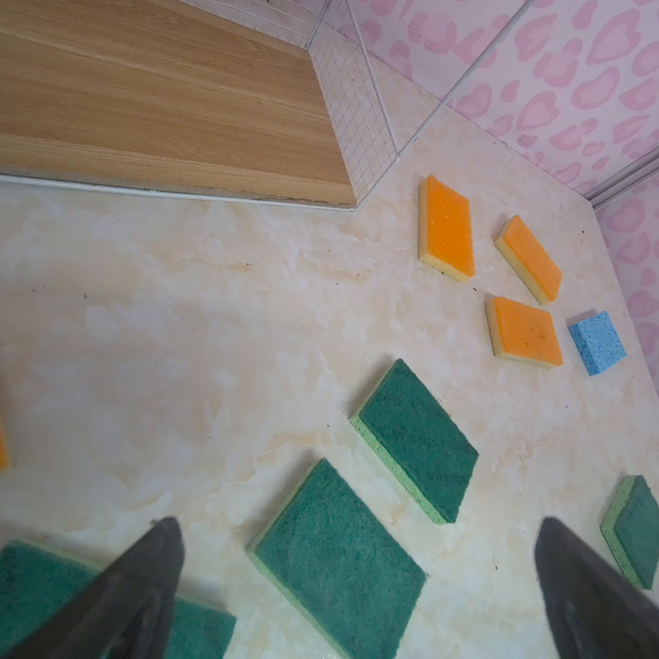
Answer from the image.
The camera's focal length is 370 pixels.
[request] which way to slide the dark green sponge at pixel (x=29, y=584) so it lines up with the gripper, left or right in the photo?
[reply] Right
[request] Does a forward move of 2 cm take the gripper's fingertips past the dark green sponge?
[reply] Nope
